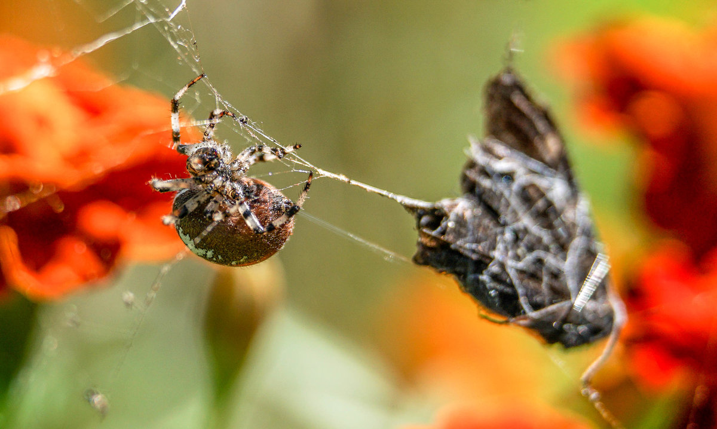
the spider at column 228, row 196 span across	18 millimetres.
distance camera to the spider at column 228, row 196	104 millimetres.
